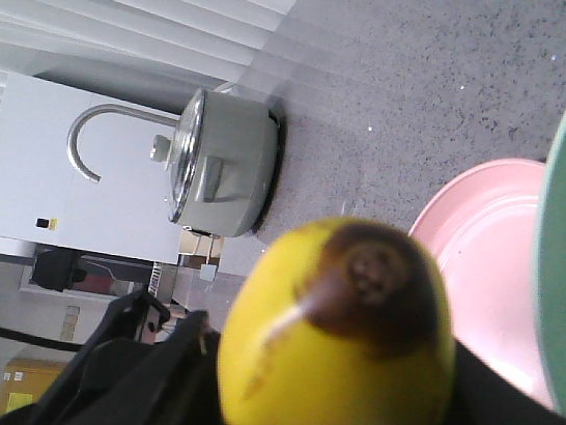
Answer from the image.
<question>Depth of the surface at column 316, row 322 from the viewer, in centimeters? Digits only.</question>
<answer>6.1</answer>
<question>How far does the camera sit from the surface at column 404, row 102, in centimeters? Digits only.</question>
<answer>48.5</answer>
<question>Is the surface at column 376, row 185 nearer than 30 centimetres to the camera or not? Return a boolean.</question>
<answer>false</answer>
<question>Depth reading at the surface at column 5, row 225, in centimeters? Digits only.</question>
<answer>161.0</answer>
